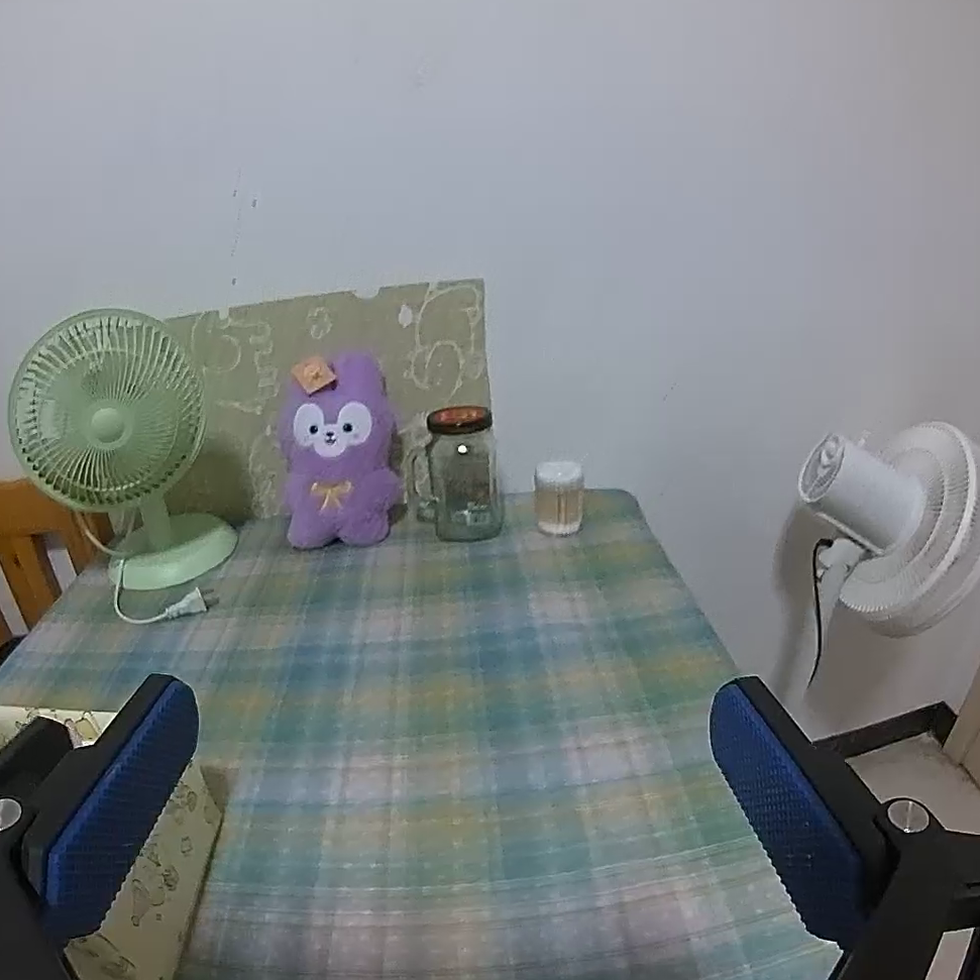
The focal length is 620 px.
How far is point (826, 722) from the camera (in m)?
1.054
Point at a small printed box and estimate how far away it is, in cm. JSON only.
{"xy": [129, 959], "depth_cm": 20.8}
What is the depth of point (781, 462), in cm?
80.5
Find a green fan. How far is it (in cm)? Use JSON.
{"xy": [106, 395], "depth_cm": 53.8}
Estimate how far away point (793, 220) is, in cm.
66.8
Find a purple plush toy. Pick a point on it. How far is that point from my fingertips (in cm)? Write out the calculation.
Where the fingertips would meet: at (457, 676), depth: about 12.9 cm
Purple plush toy: at (342, 490), depth: about 69.1 cm
Ahead = object depth - fingertip depth = 69.1 - 12.9 = 56.2 cm
Right of the fingertips: about -12.4 cm
Down from the fingertips: about -5.3 cm
Distance = sqrt(ahead^2 + right^2 + down^2) = sqrt(56.2^2 + (-12.4)^2 + (-5.3)^2) = 57.8 cm
